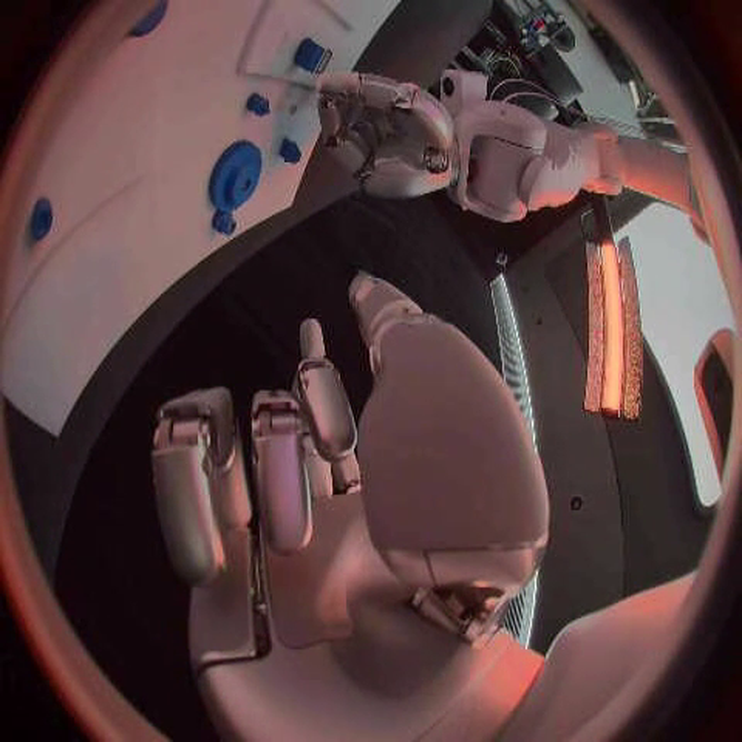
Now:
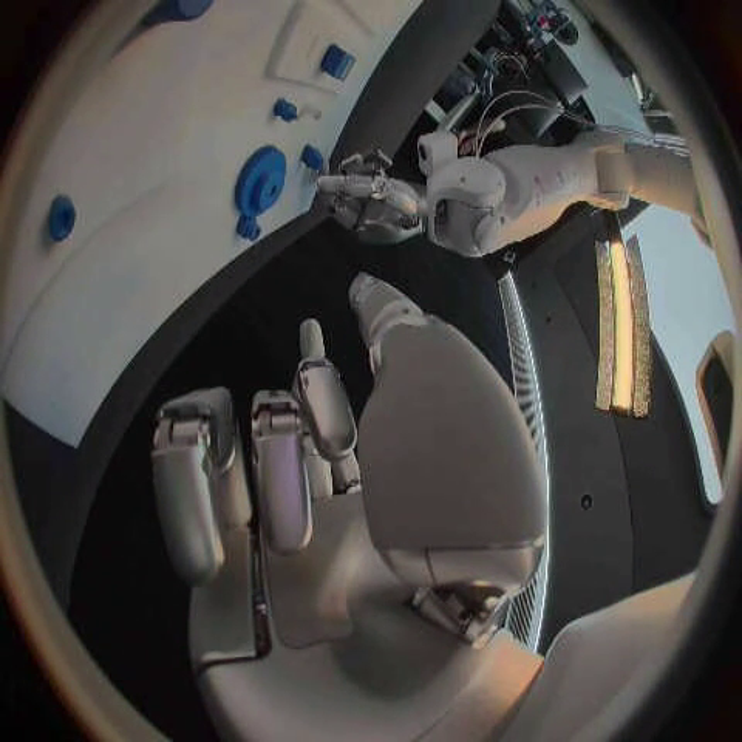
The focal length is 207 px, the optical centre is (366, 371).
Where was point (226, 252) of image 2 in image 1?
[201, 248]
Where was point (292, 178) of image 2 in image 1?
[269, 173]
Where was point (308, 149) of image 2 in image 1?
[285, 143]
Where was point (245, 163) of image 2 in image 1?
[218, 158]
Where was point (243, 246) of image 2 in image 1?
[219, 242]
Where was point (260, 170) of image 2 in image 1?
[234, 165]
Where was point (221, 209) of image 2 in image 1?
[196, 204]
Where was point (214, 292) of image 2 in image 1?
[192, 288]
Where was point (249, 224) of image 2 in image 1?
[224, 219]
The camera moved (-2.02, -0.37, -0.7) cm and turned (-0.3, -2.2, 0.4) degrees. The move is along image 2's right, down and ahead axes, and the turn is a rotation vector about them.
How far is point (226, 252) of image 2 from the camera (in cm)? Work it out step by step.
Match in image 1: (201, 248)
Lens distortion: too large to triangulate
Depth ≈ 18.0 cm
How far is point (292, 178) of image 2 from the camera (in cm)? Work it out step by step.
Match in image 1: (269, 173)
Lens distortion: too large to triangulate
Depth ≈ 20.4 cm
